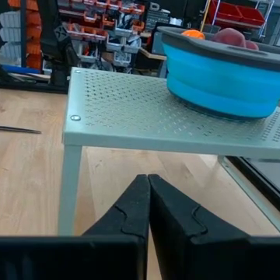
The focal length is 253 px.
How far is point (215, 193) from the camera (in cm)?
42.3
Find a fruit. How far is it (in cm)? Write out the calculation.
Location: (231, 35)
Edges: (216, 33), (245, 39)
Size in pixels = sqrt((245 - 216)**2 + (39 - 33)**2) = 30 px
Real size ~ 3.5 cm
Distance = focal length * real size / size in pixels = 253 * 3.5 / 30 = 29.5 cm
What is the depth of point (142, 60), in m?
2.578
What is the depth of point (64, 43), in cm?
65.9
